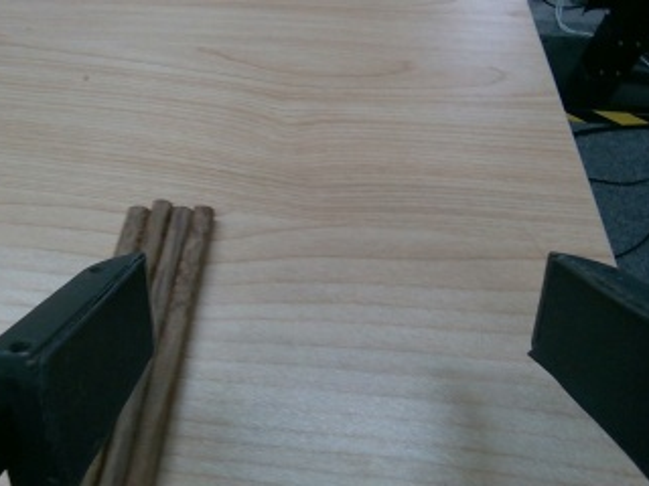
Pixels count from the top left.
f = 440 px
- Find the distance between pixel <475, 444> and the camera.
- That's 4.4 inches.
- Find the distance between pixel <621, 460> and the camera.
- That's 4.4 inches.
- Find the distance between pixel <501, 146> and the camera.
- That's 6.8 inches.
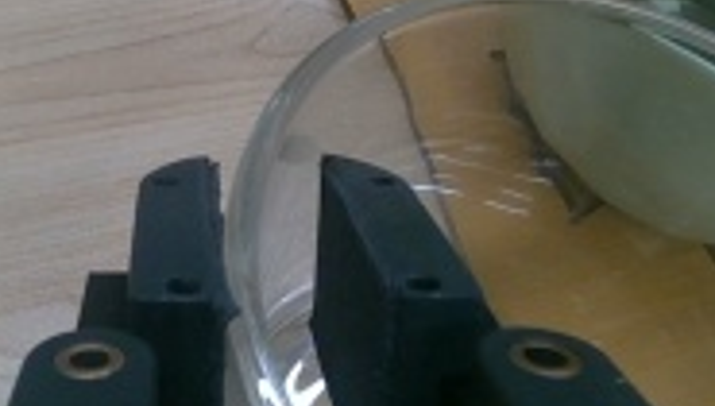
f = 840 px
- Find the distance between pixel <79, 29> and the camera.
- That's 7.3 inches.
- Find the distance between pixel <148, 79> and the camera.
- That's 7.2 inches.
- Find the distance between pixel <477, 357> and the camera.
- That's 3.1 inches.
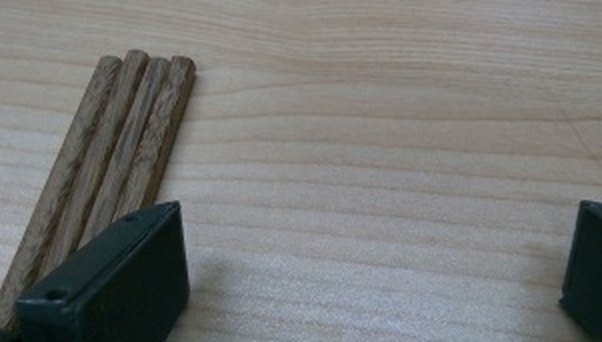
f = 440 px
- Find the distance between pixel <155, 19> and the camera.
- That's 6.0 inches.
- Find the distance between pixel <269, 13> and the camera.
- That's 5.9 inches.
- Find the distance between pixel <265, 249> and the camera.
- That's 4.2 inches.
